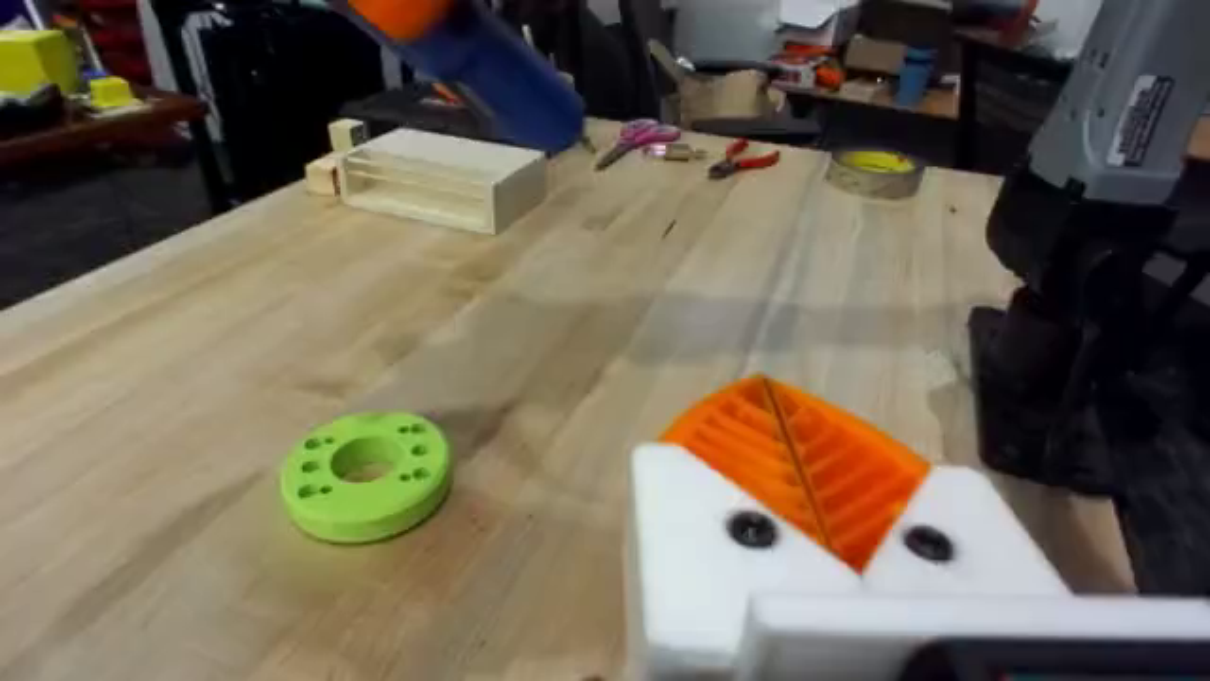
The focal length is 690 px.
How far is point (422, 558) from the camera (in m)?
0.346
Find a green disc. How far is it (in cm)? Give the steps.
Position in the image: (367, 466)
Edges: (280, 477), (450, 477)
Size in pixels = 450 - 280 = 170 px
True size ≈ 8.8 cm
Depth = focal length × true size / size in pixels = 690 × 8.8 / 170 = 35.7 cm
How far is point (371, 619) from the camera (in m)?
0.316
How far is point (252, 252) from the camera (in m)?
0.625
